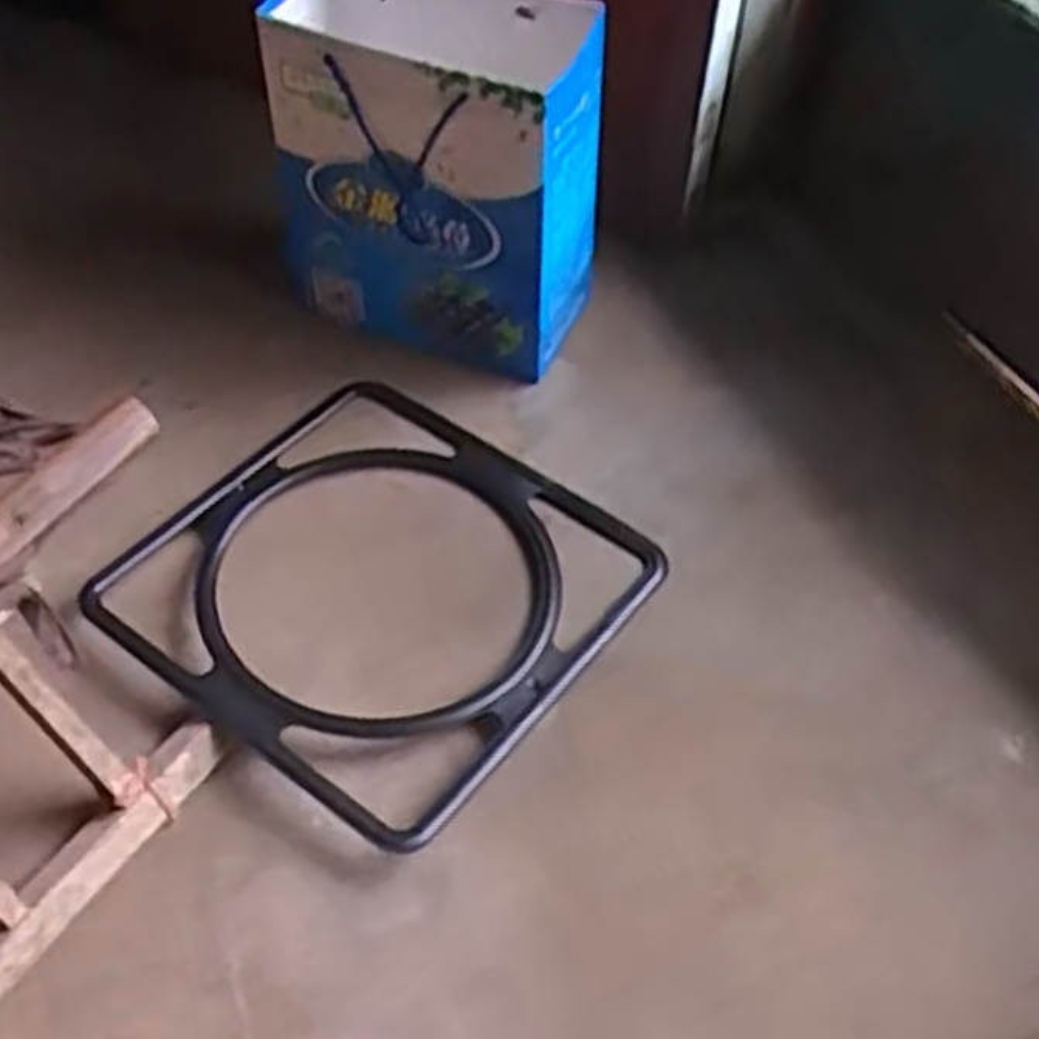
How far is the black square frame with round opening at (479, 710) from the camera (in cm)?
91.8
